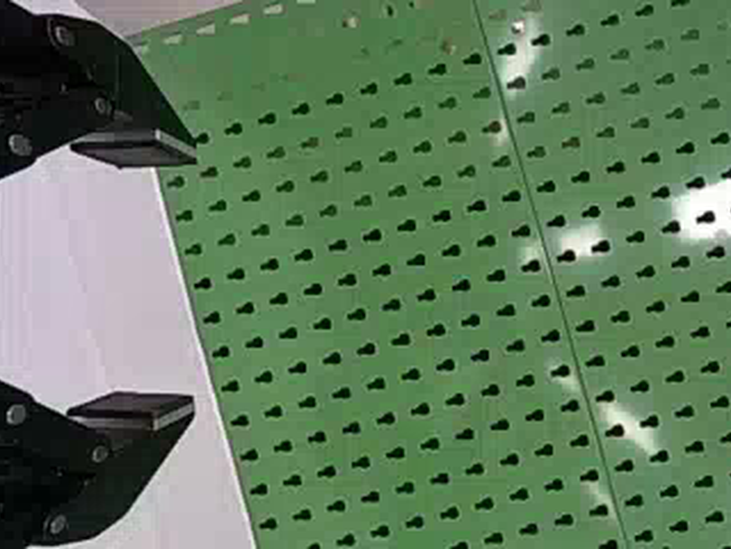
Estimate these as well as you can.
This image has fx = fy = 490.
Point <460, 124> sits 0.68 metres from the camera.
Point <478, 451> and point <588, 261> are 0.30 metres apart.
As the crow flies, point <39, 328> to point <410, 291> is 0.42 metres.
Relative to the camera, point <588, 261> sits at a depth of 0.66 metres.
Seen from the camera, point <410, 291> lies at a depth of 0.68 metres.
Straight-line distance, point <622, 241> to point <460, 124>: 0.28 metres.
Comparing how far point <478, 451> and point <39, 328> are from the camera, the nearer is point <39, 328>.
